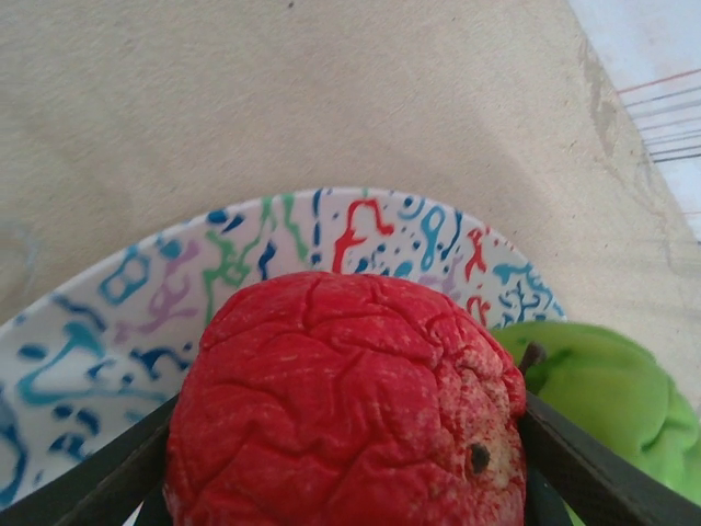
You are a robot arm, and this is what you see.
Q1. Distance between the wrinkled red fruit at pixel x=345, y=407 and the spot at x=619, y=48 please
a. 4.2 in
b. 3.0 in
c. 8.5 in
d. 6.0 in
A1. c

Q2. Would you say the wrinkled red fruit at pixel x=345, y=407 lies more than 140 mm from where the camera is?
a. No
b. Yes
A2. a

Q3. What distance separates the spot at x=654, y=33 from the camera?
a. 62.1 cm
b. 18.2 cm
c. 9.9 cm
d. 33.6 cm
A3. b

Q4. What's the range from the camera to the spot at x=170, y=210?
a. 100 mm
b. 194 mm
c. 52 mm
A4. a

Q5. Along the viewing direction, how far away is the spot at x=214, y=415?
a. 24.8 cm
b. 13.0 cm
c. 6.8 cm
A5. c

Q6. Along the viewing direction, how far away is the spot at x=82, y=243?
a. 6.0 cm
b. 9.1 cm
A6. b

